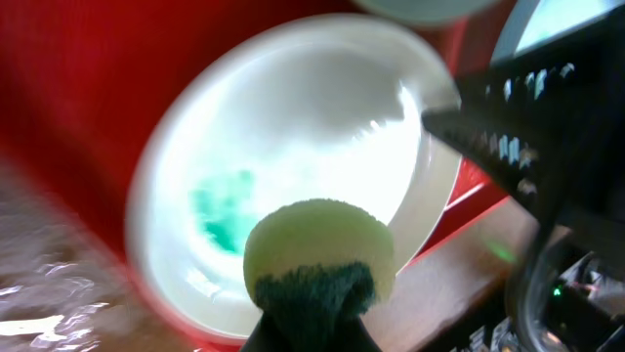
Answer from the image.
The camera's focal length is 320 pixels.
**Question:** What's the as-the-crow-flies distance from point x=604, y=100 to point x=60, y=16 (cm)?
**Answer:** 18

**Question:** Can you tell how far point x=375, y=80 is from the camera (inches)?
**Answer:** 7

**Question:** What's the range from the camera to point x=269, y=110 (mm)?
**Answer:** 152

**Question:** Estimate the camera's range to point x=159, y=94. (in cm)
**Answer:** 13

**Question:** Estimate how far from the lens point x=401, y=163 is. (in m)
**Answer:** 0.21

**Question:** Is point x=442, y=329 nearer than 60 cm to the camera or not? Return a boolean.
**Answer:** True

